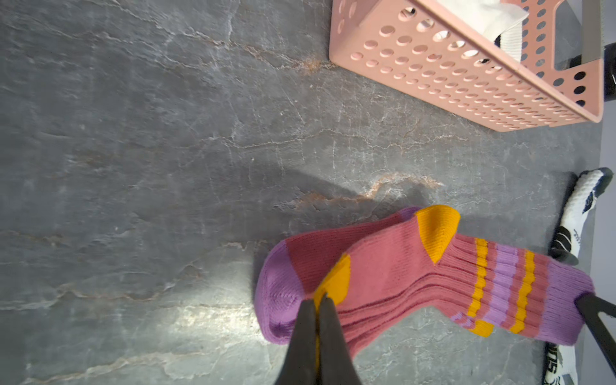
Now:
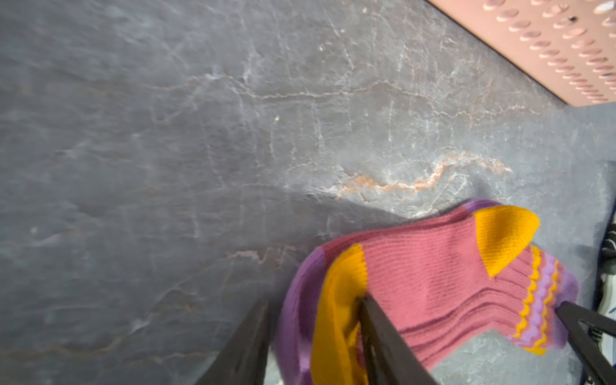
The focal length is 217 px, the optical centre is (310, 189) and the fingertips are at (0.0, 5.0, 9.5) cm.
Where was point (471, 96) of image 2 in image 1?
[400, 132]
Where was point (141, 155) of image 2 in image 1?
[172, 185]
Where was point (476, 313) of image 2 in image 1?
[421, 292]
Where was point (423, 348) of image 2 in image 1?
[377, 318]
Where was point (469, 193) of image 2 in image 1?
[404, 203]
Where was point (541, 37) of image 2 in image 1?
[442, 92]
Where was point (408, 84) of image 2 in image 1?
[346, 129]
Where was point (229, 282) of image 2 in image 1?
[223, 262]
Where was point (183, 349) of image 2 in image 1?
[194, 303]
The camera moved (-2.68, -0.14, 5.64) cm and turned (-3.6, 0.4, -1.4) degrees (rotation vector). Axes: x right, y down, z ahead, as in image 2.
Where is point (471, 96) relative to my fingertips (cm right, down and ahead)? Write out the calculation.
In image 1: (400, 132)
Lens distortion: small
Corrected for the turn = (400, 132) rotated by (3.6, -0.4, 1.4) degrees = (401, 120)
Parallax in x = 401 - 471 = -70 px
Pixels from centre = 401 - 310 = 91 px
Depth = (focal length * move right - pixels from centre * move ahead) / parallax = (217 * (-2.68) - 91 * 5.64) / (-70) = (-581.56 - 513.24) / (-70) = -1094.8 / (-70) = 15.6 cm
Right of the camera ~ 11.6 cm
Down from the camera ~ -6.3 cm
Offset = (right, down, depth) - fingertips = (11.6, -6.3, 15.6) - (0.0, 5.0, 9.5) = (11.6, -11.3, 6.1) cm
Between the fingers? no
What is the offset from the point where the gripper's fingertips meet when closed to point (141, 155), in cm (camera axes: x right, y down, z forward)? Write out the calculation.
In image 1: (172, 185)
Lens distortion: small
Corrected for the turn = (172, 185) rotated by (3.6, -0.4, 1.4) degrees = (170, 168)
Parallax in x = 170 - 141 = 29 px
Pixels from centre = 170 - 310 = -140 px
Depth = (focal length * move right - pixels from centre * move ahead) / parallax = (217 * (-2.68) - (-140) * 5.64) / 29 = (-581.56 - (-789.6)) / 29 = 208.04 / 29 = 7.2 cm
Right of the camera = (x - centre x) * depth / focal length = (141 - 310) * 7.2 / 217 = -5.6 cm
Down from the camera = (y - centre y) * depth / focal length = (155 - 189) * 7.2 / 217 = -1.1 cm
Offset = (right, down, depth) - fingertips = (-5.6, -1.1, 7.2) - (0.0, 5.0, 9.5) = (-5.6, -6.1, -2.3) cm
Between the fingers? no
